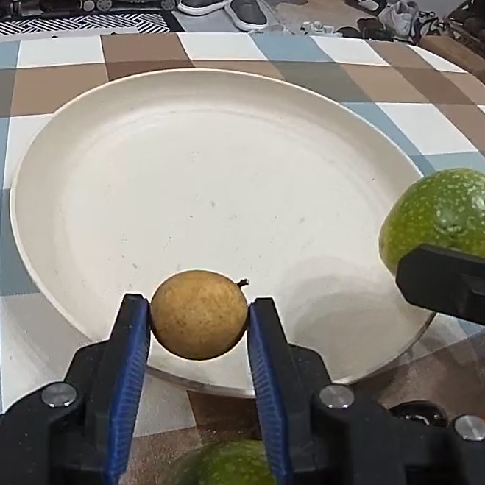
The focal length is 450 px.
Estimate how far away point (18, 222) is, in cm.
19.1
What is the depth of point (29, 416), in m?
0.069
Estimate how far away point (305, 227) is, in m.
0.252
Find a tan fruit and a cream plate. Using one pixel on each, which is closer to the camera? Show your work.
Tan fruit: pixel (196, 310), depth ≈ 11.5 cm
Cream plate: pixel (249, 177), depth ≈ 27.6 cm
Compare the depths: 11.5 < 27.6
Closer to the camera: tan fruit
